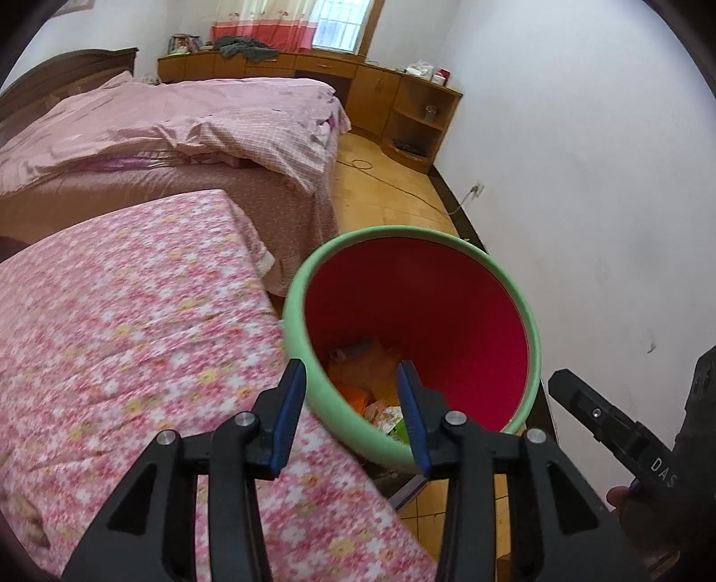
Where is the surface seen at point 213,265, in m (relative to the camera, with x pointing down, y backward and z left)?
(-0.027, -0.223, 0.126)

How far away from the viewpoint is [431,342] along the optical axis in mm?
387

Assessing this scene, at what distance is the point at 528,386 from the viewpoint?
8.18 inches

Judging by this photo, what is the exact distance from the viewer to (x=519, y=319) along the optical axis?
0.256 metres

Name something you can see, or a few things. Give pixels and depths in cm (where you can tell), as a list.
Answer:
- pink quilt [179,125]: 52.7 cm
- white wall [582,201]: 70.6 cm
- cable [403,191]
- flowered bed [134,313]: 17.1 cm
- green wrapper [396,423]

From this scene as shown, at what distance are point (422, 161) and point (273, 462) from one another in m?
2.429

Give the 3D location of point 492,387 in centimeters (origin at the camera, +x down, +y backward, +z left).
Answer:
(10.2, -26.7, -15.4)

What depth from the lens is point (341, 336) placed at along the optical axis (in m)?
0.402

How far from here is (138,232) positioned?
0.743ft

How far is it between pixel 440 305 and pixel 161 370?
31.6cm

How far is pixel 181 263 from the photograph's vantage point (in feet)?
0.712

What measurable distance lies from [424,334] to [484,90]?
1.877m

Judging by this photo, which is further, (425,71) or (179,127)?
(425,71)

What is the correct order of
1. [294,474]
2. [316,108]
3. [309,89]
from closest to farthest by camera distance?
[294,474] → [316,108] → [309,89]

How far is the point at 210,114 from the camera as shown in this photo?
2.227ft

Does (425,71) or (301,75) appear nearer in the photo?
(425,71)

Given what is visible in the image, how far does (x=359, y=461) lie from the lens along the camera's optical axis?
155 millimetres

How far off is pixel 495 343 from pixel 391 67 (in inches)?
126.68
